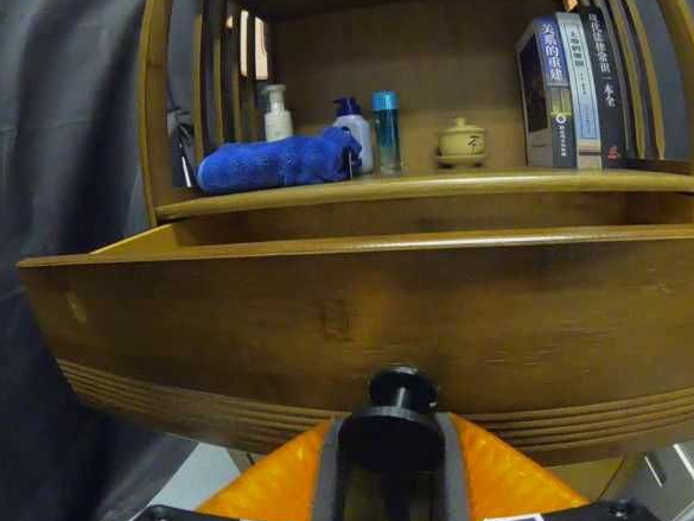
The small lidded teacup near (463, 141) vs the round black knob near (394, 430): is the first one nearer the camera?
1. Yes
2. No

2.

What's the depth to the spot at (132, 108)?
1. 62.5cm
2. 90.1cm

2.

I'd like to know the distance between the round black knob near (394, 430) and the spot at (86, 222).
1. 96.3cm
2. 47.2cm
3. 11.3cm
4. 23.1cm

1.

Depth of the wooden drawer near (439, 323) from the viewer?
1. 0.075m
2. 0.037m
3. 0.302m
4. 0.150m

4.

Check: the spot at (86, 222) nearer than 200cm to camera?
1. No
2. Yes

2.

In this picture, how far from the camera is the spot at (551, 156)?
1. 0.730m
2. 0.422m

2.

